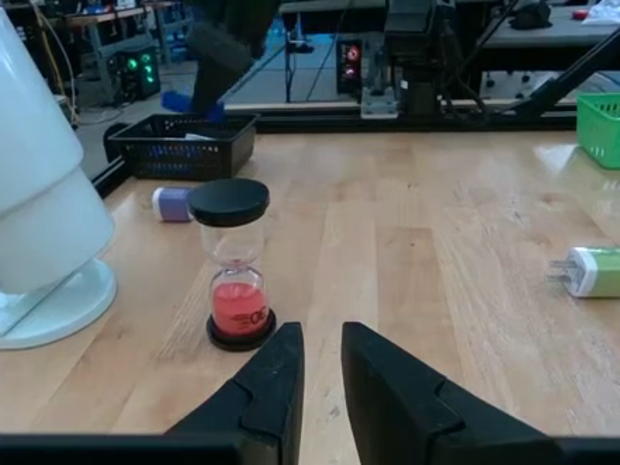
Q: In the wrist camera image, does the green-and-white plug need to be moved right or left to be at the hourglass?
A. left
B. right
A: A
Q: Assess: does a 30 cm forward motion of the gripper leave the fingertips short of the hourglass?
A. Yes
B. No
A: B
